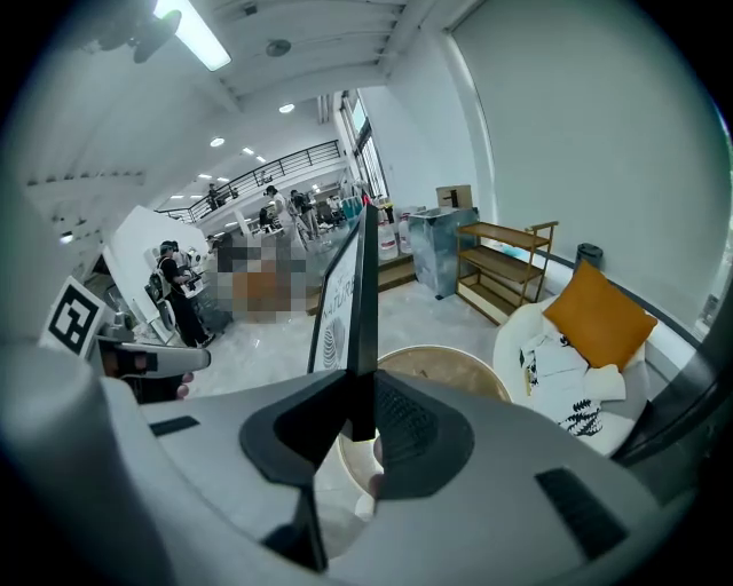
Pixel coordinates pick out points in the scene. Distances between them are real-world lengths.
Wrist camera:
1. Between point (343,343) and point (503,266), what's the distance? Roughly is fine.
4 ft.
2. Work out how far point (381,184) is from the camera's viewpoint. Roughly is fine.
14 ft.
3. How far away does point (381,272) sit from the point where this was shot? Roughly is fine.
7 ft.
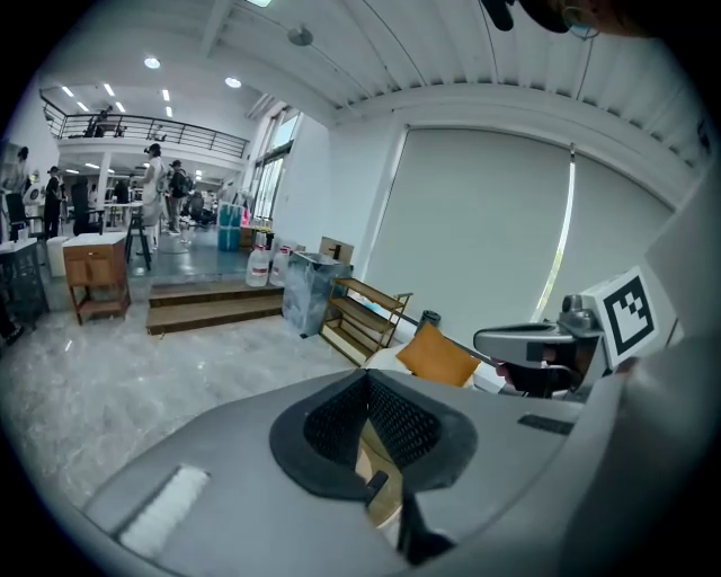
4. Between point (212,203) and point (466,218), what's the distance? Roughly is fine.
24 ft.
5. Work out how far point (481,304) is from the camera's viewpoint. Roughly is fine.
4 ft.
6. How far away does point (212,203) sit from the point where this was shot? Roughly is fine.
15 ft.
